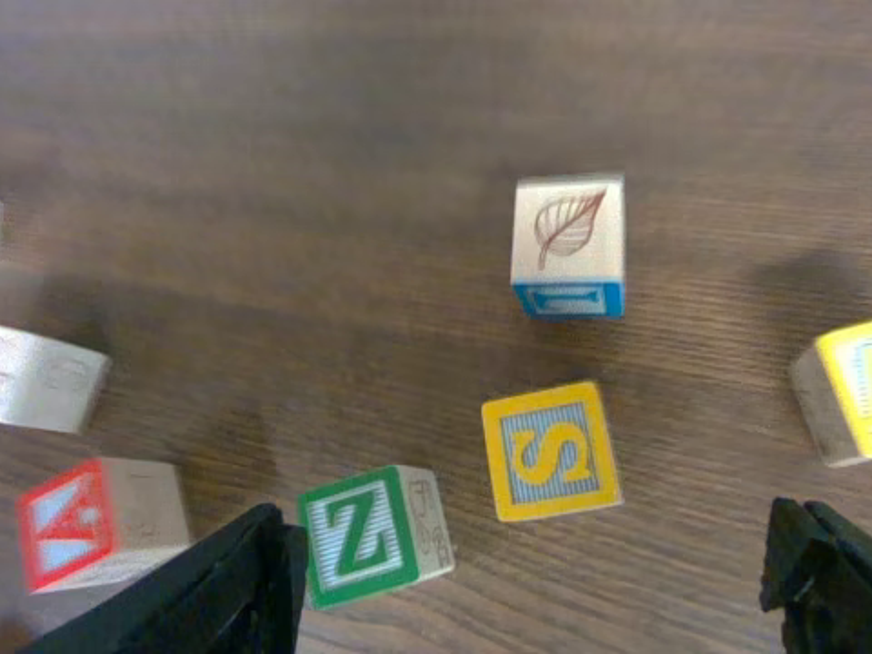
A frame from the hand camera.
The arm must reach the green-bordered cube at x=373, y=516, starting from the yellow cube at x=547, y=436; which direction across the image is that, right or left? left
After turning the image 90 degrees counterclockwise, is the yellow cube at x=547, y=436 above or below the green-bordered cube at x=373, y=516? above
